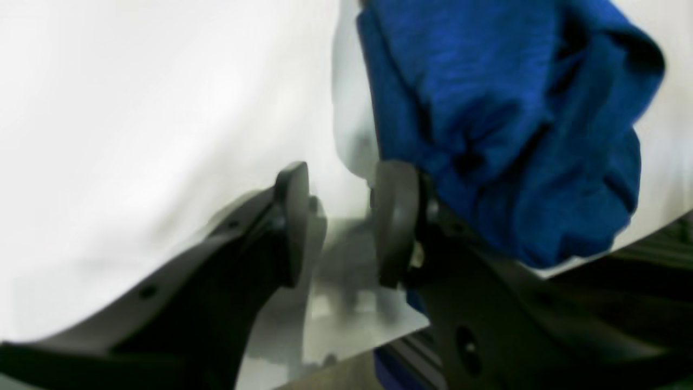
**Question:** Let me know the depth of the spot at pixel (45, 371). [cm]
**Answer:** About 3.7cm.

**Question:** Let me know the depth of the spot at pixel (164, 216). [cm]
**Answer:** About 13.0cm.

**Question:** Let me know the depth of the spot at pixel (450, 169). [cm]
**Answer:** About 14.7cm.

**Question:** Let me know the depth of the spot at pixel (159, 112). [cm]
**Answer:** About 12.5cm.

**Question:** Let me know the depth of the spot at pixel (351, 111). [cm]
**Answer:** About 15.8cm.

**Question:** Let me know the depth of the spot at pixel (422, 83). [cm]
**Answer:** About 12.7cm.

